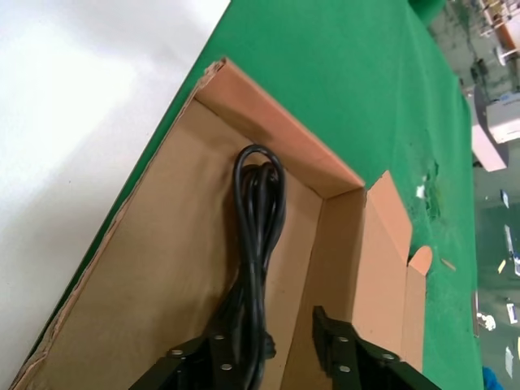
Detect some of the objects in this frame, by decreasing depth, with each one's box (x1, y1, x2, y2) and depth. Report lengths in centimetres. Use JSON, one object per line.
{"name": "black power cable", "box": [214, 145, 286, 390], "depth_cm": 23.9}
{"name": "brown cardboard box", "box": [14, 60, 431, 390], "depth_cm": 21.9}

